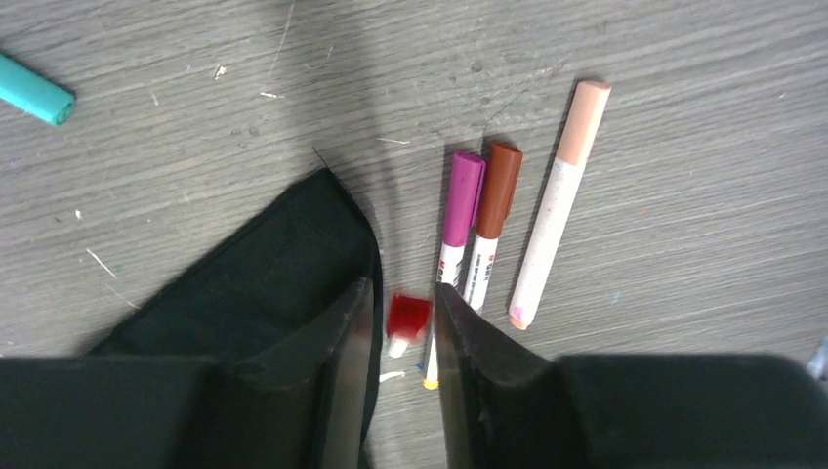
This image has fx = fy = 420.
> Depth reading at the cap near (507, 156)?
The camera's distance to the cap near (507, 156) comes out to 16.1 cm.
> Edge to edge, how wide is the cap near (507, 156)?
The true width of the cap near (507, 156) is 1.3 cm.
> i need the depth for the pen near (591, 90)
Measured from the camera, the pen near (591, 90) is 15.4 cm away.
